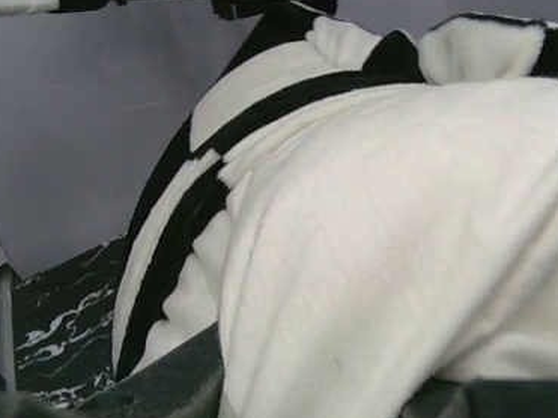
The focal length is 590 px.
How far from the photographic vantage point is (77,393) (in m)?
0.642

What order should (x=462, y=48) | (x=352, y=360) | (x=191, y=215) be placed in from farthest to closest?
(x=191, y=215) > (x=462, y=48) > (x=352, y=360)

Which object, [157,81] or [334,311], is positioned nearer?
[334,311]

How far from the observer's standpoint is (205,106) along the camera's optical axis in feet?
1.479

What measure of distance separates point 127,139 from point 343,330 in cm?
77.2

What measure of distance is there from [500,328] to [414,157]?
0.034 m

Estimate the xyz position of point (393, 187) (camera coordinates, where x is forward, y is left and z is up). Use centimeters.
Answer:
(10.3, -2.0, 0.4)

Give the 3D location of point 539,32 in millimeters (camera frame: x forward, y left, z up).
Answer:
(237, -108, 74)

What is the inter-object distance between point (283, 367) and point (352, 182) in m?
0.036

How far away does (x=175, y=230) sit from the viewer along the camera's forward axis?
311 millimetres

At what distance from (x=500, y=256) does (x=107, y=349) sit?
2.112 feet

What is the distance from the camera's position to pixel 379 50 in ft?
1.274

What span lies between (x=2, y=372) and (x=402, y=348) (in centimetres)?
71.8

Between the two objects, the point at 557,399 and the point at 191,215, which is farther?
the point at 191,215

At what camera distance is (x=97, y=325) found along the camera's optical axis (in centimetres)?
71.6

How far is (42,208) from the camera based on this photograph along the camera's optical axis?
2.735 ft

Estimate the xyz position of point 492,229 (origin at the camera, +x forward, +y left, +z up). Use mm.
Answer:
(95, -36, -3)

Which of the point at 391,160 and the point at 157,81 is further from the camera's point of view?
the point at 157,81

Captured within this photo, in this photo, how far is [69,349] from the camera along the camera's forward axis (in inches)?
27.45

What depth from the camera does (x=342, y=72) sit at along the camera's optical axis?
0.370 meters

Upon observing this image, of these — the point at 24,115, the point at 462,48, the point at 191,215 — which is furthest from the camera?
the point at 24,115

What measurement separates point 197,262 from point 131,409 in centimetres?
19.1

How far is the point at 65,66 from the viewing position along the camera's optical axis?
757 mm
